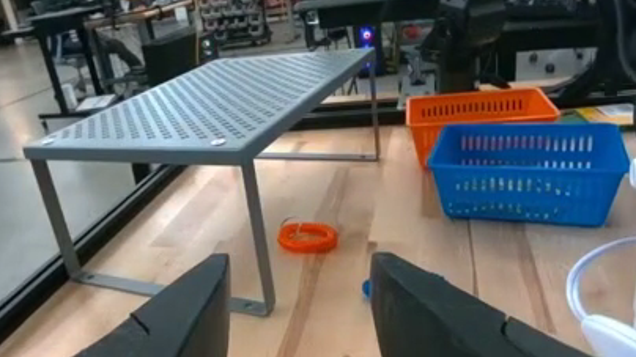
**Question:** I need to know: is the spot at (340, 271) over 30 cm from the camera? Write 1 for yes and 0 for no.
**Answer:** 1

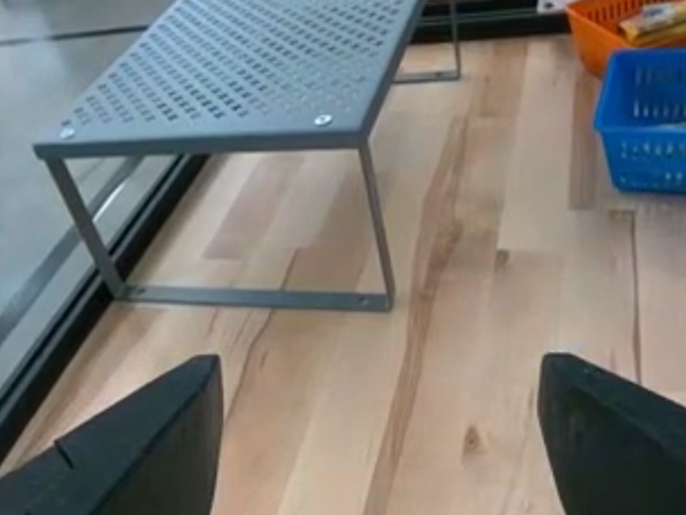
**Question:** I need to know: is the spot at (278, 177) over 25 cm from the camera? Write 1 for yes and 0 for no.
**Answer:** 1

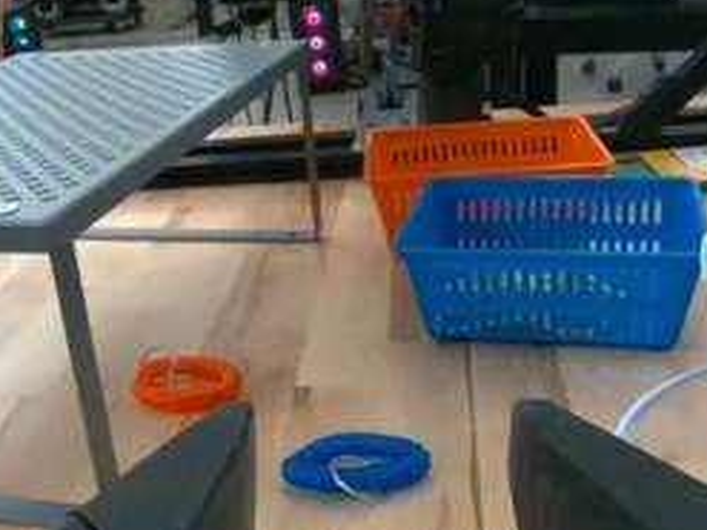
**Question:** I need to know: is the spot at (573, 267) over 20 cm from the camera? Write 1 for yes and 0 for no.
**Answer:** 1

